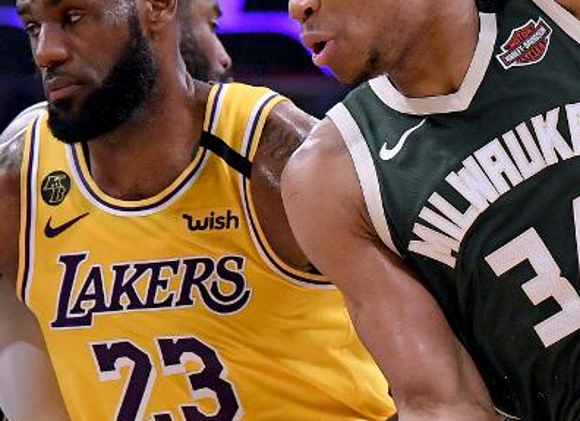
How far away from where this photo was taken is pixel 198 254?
13.6 ft

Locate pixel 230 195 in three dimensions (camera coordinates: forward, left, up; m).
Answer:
(4.17, 0.14, 0.03)

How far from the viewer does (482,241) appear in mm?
3426

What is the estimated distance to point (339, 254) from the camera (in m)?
3.58

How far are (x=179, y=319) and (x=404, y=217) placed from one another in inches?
31.9

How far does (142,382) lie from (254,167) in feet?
1.81

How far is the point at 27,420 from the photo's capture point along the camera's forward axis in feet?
14.8

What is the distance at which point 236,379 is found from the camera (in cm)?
412

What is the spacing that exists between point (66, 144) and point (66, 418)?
712 millimetres

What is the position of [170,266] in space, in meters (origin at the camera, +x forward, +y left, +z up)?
(4.12, 0.27, -0.13)

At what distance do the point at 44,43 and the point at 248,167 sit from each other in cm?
55

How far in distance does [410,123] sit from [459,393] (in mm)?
538

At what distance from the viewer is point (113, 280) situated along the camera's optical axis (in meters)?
4.14

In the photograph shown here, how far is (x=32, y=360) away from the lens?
14.5ft

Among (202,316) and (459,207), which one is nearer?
(459,207)

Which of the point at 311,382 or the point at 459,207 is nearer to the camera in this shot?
the point at 459,207

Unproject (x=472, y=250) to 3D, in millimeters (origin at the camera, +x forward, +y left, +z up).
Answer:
(3437, -345, -75)

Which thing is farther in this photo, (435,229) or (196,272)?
(196,272)

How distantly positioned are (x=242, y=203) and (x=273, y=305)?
0.24 m

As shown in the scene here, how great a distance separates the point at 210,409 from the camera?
13.5 feet

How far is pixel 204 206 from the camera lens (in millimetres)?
4161
